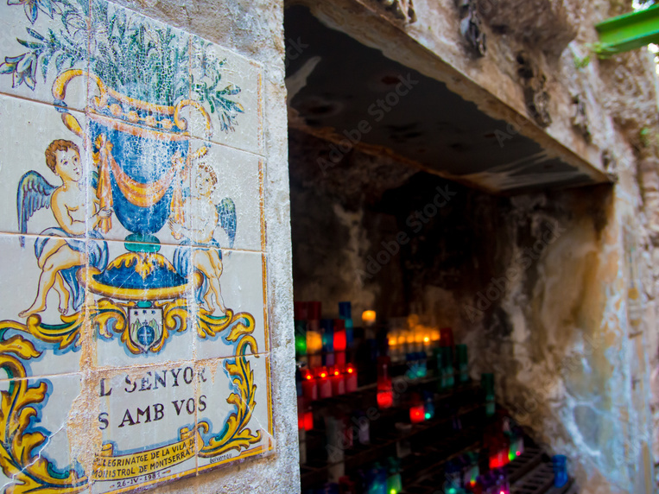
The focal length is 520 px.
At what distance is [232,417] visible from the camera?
2.79 ft

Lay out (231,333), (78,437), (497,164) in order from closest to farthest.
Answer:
(78,437) → (231,333) → (497,164)

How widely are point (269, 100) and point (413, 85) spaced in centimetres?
94

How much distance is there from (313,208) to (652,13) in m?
2.05

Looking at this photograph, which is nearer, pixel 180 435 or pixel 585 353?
pixel 180 435

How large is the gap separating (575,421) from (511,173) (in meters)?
1.65

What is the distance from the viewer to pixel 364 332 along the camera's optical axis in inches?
126

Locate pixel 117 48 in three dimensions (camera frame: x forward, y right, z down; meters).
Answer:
(0.79, -0.33, -0.30)

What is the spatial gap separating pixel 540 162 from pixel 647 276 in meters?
1.79

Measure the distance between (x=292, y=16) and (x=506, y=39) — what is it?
1.14 metres

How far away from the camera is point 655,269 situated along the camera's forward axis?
4378 mm

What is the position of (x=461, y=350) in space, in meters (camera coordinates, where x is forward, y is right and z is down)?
(3.63, 0.92, 0.72)

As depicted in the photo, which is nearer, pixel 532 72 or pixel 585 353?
pixel 532 72

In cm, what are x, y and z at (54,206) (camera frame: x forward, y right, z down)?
(68, -37, -5)

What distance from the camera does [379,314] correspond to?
11.8ft

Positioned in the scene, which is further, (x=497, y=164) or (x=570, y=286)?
(x=570, y=286)

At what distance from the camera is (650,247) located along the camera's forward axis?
13.7 feet

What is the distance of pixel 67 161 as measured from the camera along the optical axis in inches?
27.9

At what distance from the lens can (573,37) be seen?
2445 mm

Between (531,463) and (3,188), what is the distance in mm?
3440

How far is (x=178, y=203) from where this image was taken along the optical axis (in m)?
0.82

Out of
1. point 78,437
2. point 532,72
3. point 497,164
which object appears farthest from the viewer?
point 497,164

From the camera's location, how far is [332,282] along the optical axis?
3215 millimetres
